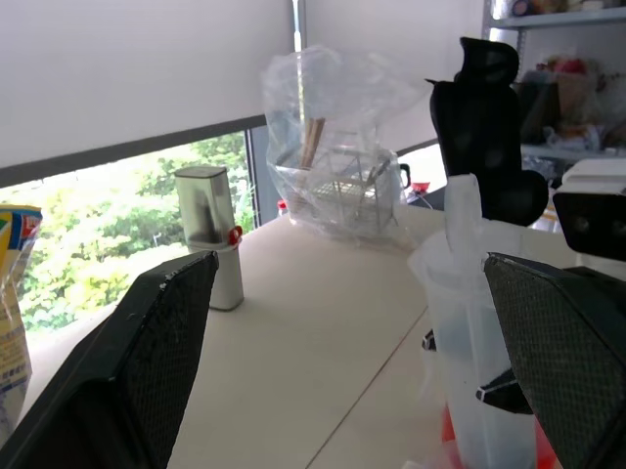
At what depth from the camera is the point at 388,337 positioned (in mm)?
471

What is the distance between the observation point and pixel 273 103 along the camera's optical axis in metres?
0.65

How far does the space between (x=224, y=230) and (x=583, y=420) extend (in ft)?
1.55

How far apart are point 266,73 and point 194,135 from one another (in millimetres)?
308

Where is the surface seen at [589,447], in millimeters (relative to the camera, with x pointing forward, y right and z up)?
(63, 46, -35)

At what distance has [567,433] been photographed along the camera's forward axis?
69mm

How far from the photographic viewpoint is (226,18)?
841 mm

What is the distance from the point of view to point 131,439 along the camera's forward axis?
6.1 cm

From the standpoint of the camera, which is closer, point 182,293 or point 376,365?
point 182,293

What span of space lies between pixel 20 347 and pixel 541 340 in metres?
0.35

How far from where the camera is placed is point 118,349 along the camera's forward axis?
2.37 inches

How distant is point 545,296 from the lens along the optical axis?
7.6cm

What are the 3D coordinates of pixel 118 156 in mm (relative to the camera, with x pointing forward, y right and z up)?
(745, -380, 156)

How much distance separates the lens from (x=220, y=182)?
19.36 inches

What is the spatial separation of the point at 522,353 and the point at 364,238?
60.0cm

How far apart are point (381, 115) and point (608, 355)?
59.5 centimetres

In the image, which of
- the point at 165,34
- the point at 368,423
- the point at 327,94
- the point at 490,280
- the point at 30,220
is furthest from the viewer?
the point at 165,34

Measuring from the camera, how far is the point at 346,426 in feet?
1.19

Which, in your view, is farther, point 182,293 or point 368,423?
point 368,423

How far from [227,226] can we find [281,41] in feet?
2.16

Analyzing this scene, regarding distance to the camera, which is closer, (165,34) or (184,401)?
(184,401)

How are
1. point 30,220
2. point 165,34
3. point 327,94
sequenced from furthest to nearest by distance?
point 165,34, point 327,94, point 30,220

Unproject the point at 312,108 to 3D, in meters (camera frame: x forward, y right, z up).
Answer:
(0.632, -0.003, 0.210)
